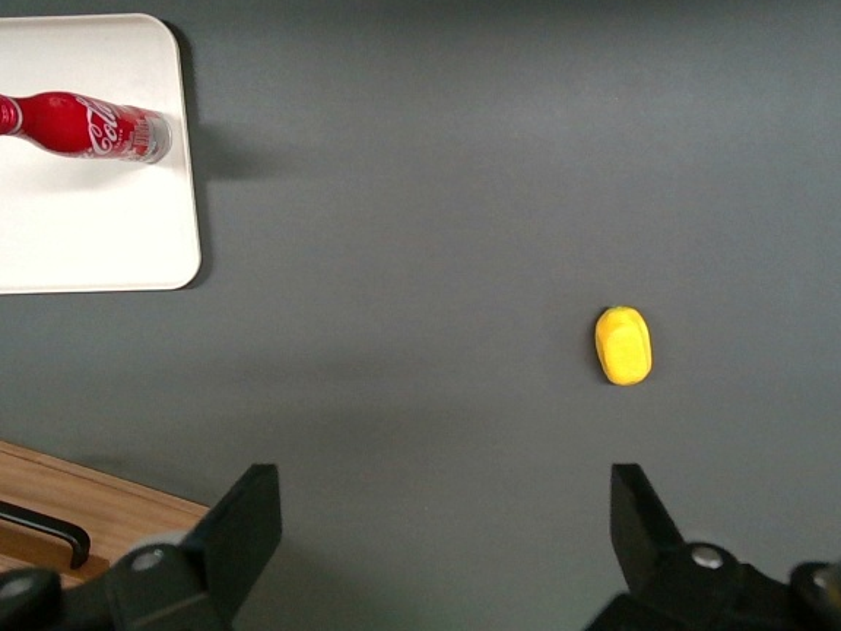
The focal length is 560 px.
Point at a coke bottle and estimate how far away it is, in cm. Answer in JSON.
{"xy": [89, 127], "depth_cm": 44.7}
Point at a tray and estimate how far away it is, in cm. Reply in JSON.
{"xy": [88, 237], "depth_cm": 57.2}
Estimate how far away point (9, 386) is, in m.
0.599
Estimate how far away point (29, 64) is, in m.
0.548
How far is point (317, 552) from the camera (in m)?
0.624
